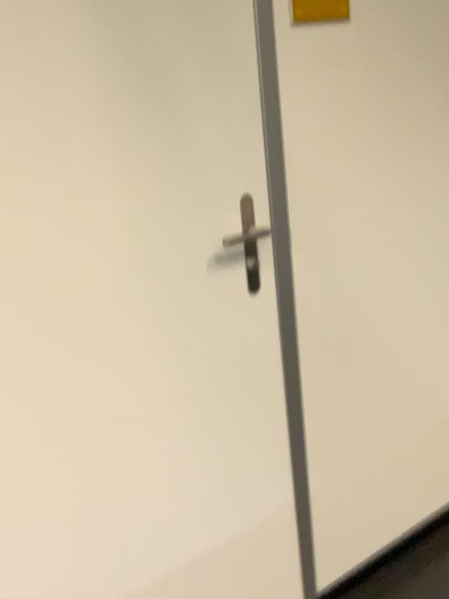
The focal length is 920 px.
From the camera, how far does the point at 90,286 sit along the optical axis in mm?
1816

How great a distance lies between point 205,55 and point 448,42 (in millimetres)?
912

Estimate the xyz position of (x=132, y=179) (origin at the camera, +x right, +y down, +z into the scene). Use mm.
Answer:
(-185, -242, 1849)

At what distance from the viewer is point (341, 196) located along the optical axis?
7.51 feet

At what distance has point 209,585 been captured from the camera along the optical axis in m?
2.16

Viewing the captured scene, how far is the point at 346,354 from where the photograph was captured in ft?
7.81

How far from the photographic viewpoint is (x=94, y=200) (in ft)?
5.88

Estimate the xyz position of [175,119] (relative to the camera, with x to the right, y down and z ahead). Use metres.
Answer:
(-0.10, -0.37, 1.90)

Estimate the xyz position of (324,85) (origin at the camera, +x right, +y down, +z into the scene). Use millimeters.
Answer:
(242, -516, 2190)

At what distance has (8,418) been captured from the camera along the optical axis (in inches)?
68.3

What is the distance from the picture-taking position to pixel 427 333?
2.62 meters

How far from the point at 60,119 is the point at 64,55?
0.12m

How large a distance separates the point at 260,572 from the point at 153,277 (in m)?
0.81

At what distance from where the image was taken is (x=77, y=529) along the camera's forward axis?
74.0 inches

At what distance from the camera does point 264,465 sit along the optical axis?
2.23 m
